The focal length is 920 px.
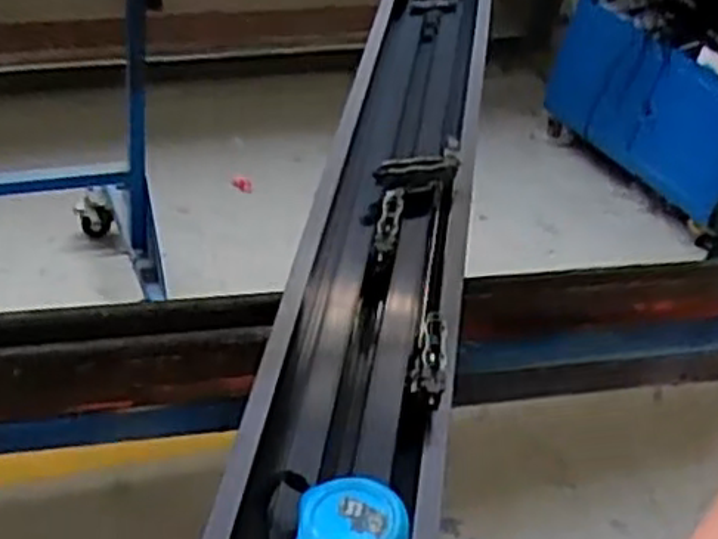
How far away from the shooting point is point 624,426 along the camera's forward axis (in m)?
1.786

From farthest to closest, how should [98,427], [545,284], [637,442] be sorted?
1. [637,442]
2. [545,284]
3. [98,427]

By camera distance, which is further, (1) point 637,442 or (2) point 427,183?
(1) point 637,442

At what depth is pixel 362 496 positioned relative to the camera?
0.536m

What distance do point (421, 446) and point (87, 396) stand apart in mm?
263

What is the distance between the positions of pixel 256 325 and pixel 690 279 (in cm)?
42.6

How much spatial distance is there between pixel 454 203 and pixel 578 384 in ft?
0.667

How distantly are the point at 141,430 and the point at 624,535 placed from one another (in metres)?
1.245

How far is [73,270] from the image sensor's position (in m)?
2.069

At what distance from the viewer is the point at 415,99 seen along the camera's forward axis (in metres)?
1.230

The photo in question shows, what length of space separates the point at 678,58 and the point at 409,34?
1.394 metres

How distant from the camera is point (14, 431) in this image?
0.689 meters

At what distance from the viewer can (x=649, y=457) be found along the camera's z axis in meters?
1.790

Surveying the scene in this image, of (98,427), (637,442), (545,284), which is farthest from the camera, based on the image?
(637,442)

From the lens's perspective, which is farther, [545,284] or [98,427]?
[545,284]

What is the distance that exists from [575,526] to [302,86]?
5.529 feet

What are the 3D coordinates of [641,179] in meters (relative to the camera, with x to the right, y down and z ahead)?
(0.766, -0.241, 2.720)

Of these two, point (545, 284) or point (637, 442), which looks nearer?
point (545, 284)

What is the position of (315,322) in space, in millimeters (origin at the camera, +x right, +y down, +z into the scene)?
(-40, 47, 794)

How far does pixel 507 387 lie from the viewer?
33.12 inches

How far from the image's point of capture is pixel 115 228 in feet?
7.200

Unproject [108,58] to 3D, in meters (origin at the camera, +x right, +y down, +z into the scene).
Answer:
(-0.778, -0.651, 2.801)

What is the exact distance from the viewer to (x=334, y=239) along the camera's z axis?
808mm
